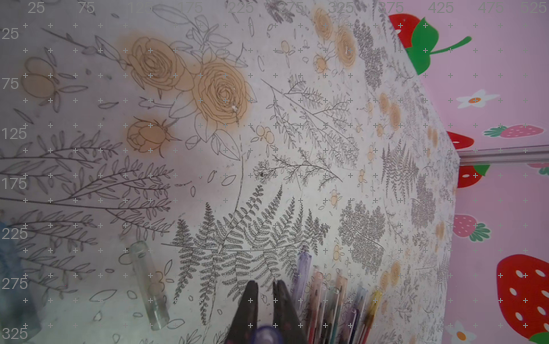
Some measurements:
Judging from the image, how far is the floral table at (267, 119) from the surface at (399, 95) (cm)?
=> Around 27.9cm.
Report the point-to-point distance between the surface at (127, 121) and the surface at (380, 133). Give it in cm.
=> Around 29.8cm.
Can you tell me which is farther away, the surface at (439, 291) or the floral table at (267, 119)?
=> Probably the surface at (439, 291).
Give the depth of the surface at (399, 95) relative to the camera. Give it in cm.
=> I'd say 31.6cm.
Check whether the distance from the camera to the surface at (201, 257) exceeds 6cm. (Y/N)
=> Y
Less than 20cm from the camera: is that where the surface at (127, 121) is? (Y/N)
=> Y
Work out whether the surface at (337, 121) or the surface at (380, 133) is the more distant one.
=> The surface at (380, 133) is the more distant one.
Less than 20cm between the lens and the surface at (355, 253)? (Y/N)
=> N
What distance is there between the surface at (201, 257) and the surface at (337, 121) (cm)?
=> Roughly 18.8cm in a straight line.
